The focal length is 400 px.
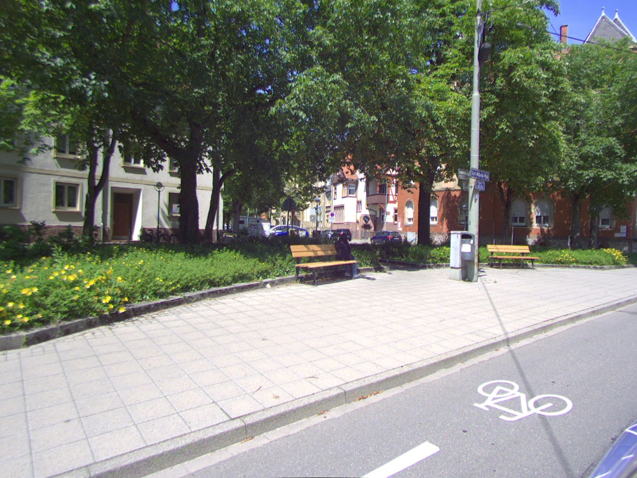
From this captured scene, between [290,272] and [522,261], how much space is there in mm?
10920

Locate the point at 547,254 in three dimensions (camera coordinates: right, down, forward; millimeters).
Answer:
(9564, 608, 16437)

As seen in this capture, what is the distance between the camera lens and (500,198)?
1404 inches

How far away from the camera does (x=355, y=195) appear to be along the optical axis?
60.8 m

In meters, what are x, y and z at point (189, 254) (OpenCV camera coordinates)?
(-3.17, 0.37, 9.75)

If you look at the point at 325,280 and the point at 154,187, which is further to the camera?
the point at 154,187

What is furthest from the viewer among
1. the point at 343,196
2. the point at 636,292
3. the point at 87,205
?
the point at 343,196

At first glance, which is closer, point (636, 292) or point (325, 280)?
point (325, 280)

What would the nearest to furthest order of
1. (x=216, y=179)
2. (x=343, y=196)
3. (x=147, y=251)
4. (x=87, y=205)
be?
(x=147, y=251) < (x=87, y=205) < (x=216, y=179) < (x=343, y=196)

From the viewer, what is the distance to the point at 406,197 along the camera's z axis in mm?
43075

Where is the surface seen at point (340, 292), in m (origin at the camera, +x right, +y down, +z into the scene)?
(0.44, 1.03, 8.00)

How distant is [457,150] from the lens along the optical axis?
46.9 ft

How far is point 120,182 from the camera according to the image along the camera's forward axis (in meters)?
25.4

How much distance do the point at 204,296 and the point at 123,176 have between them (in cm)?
2215

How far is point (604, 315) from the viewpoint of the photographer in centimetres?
756

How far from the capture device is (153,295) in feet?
19.8

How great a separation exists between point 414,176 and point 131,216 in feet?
63.6

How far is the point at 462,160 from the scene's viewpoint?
17192 mm

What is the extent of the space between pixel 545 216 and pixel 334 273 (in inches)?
1265

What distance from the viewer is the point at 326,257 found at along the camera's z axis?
1057cm

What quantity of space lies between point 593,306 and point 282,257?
6685 millimetres

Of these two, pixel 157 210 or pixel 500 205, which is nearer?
pixel 157 210

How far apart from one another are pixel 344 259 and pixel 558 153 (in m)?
13.7
